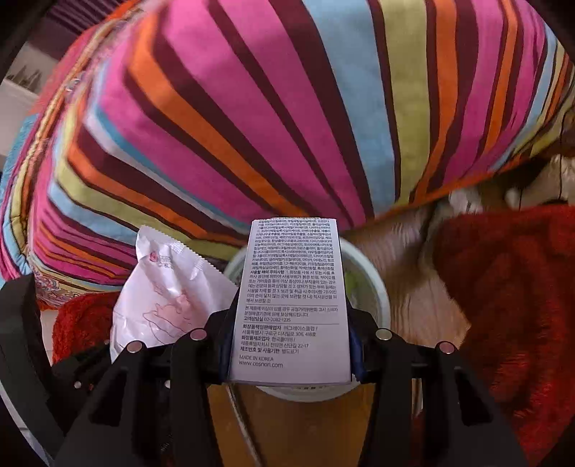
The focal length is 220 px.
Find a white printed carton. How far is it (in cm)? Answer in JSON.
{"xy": [293, 298], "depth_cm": 9.2}
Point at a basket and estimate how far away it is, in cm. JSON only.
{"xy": [374, 287], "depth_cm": 24.4}
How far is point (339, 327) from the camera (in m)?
0.083
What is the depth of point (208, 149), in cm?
12.5
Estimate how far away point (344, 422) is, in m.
0.412
